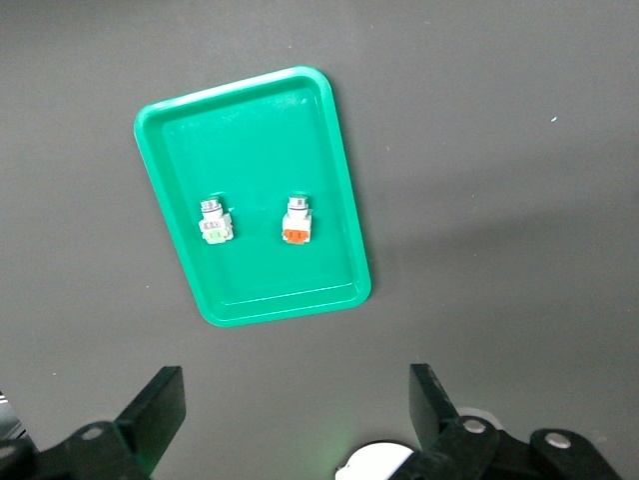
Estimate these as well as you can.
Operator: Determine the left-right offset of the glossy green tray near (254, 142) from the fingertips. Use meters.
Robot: left: 0.082 m
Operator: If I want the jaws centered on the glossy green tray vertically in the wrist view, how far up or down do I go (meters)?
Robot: up: 0.167 m
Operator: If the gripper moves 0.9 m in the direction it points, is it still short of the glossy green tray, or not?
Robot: no
